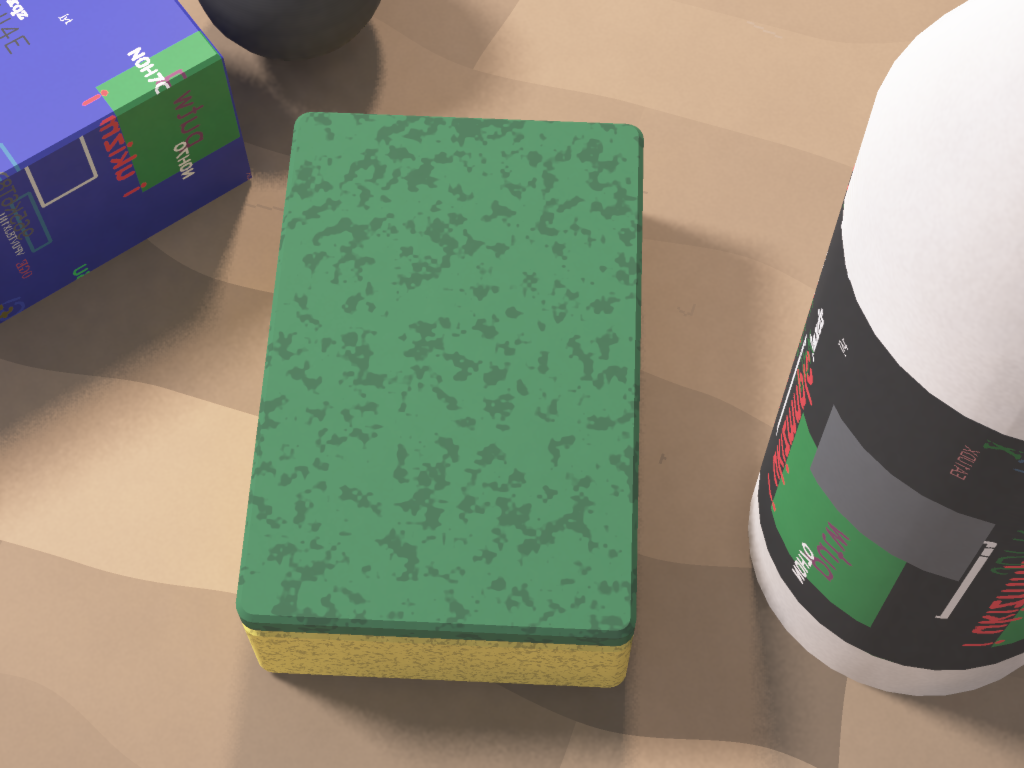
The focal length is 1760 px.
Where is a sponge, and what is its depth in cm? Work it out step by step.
Pixel: (451, 404)
Endpoints: (433, 679), (458, 117)
Apparent size = √((458 - 433)² + (679 - 117)²) = 563 px
Actual size ≈ 10.2 cm
Distance from the camera = focal length · actual size / apparent size = 1760 · 10.2 / 563 = 31.9 cm
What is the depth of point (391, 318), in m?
0.306
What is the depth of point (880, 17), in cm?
37.3
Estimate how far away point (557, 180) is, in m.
0.319
